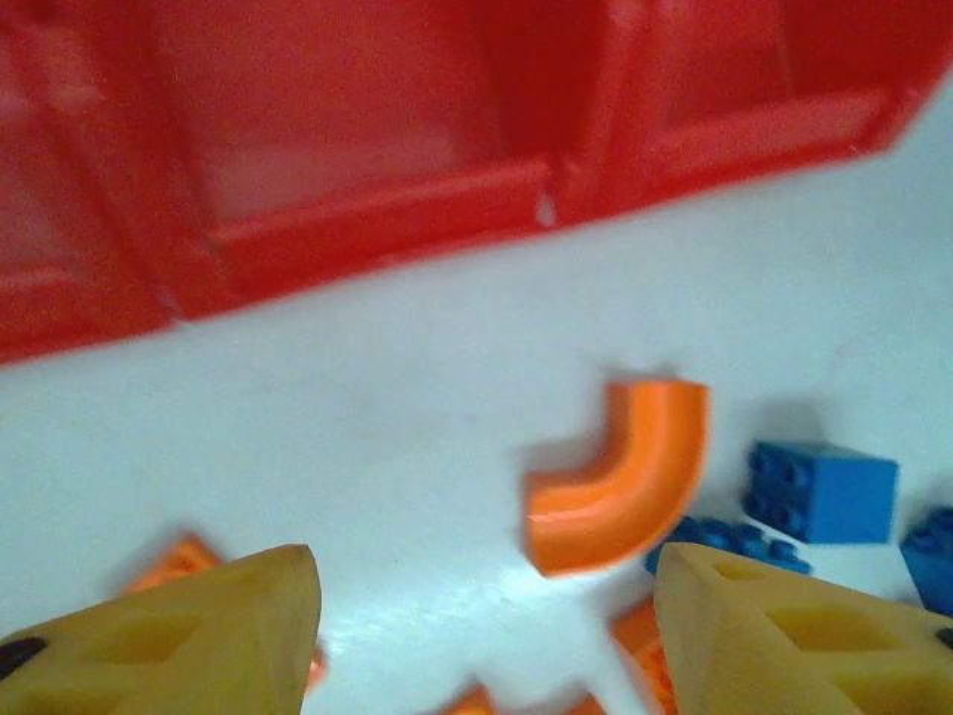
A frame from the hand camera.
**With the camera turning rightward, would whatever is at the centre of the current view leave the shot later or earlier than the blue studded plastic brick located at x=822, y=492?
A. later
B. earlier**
B

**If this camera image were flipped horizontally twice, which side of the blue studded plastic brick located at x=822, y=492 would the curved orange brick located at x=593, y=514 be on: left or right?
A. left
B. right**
A

